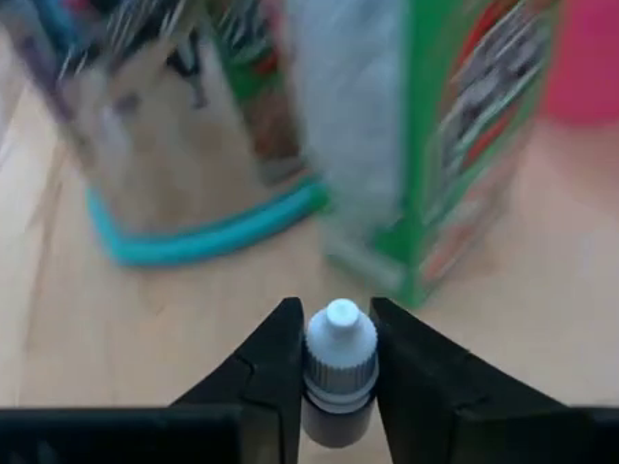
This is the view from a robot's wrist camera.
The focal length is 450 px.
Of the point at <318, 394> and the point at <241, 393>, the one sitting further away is the point at <318, 394>.
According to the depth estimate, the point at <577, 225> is 0.176 m from the camera.
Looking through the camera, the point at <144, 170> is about 0.167 m away.
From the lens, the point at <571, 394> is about 0.137 m away.
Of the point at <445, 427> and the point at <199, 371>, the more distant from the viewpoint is the point at <199, 371>.
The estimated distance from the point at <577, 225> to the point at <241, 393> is 0.163 m.
